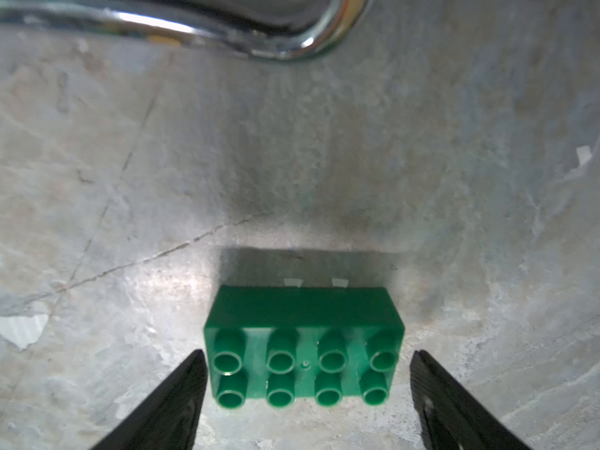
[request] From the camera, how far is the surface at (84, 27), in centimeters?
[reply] Close to 6.3 cm.
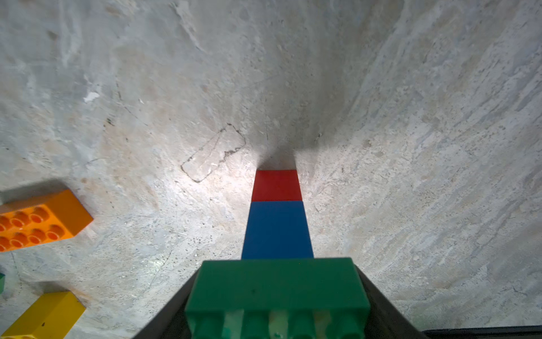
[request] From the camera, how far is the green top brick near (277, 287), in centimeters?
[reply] Close to 6.8 cm.
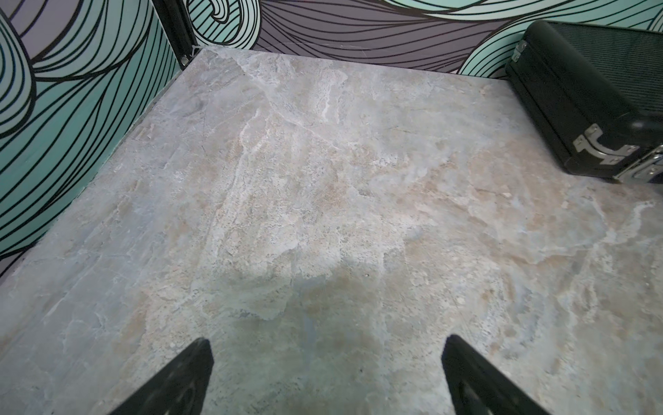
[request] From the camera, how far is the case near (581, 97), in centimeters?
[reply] Close to 23.3 cm.
